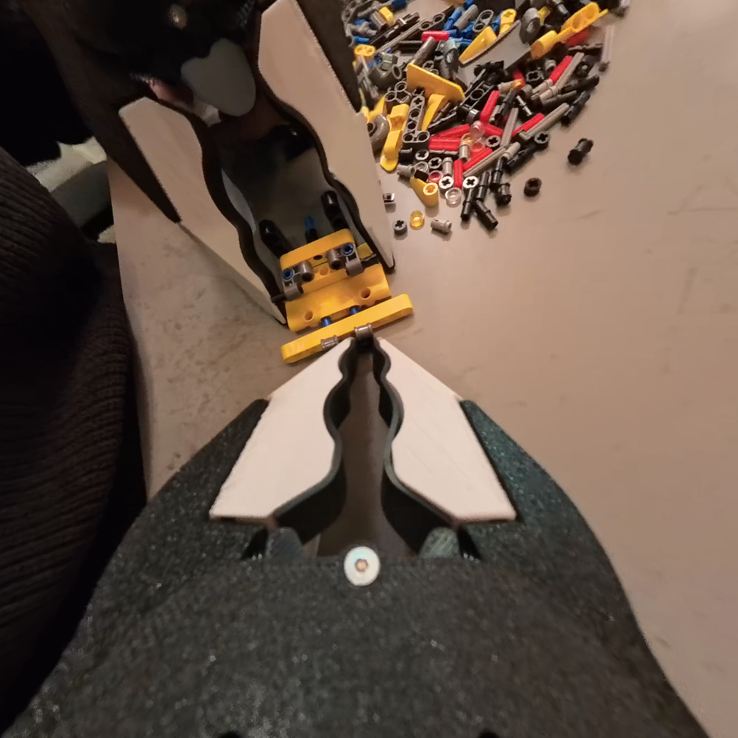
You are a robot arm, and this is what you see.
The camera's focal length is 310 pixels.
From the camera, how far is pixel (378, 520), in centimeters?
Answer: 13.7 cm
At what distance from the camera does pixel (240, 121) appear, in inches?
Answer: 6.4 in
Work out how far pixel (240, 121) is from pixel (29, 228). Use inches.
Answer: 5.0 in
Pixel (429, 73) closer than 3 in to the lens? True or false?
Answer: false
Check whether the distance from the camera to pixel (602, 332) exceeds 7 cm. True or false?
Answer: true
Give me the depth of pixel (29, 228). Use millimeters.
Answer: 167 mm
